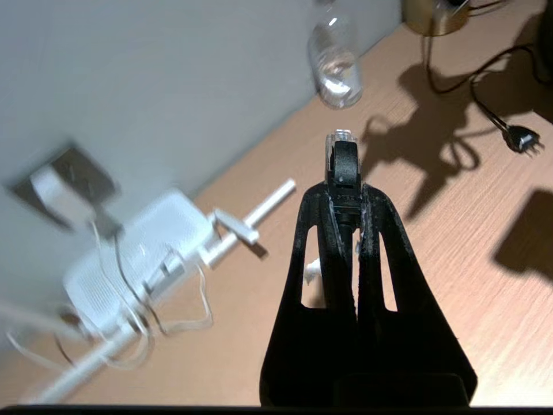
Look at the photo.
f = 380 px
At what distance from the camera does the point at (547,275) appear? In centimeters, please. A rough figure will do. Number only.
39
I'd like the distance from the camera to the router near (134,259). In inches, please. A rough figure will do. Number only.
21
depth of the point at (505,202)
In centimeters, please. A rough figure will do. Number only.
45
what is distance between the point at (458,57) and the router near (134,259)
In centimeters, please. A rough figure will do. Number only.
62
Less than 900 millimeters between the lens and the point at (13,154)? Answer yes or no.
Yes
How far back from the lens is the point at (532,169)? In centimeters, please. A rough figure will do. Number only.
46
